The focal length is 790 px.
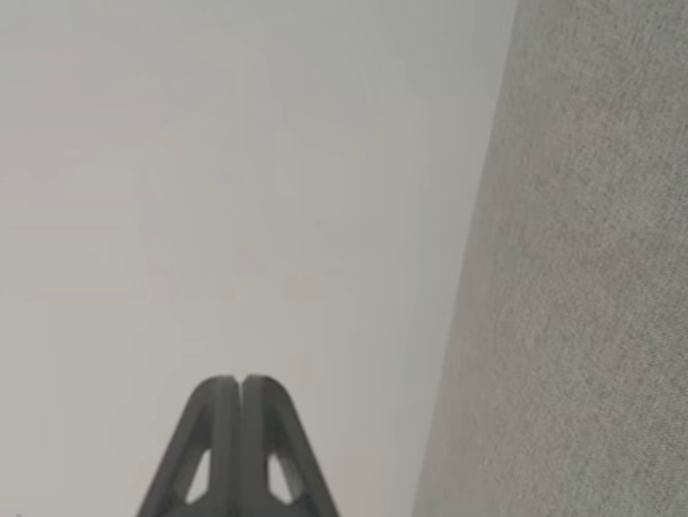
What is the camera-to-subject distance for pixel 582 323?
281 mm

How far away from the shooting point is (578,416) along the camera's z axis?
28.0 centimetres

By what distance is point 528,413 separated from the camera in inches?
12.77

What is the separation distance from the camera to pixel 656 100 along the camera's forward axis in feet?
0.788

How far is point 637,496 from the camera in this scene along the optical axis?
242mm

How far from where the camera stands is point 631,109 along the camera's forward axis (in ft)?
0.835
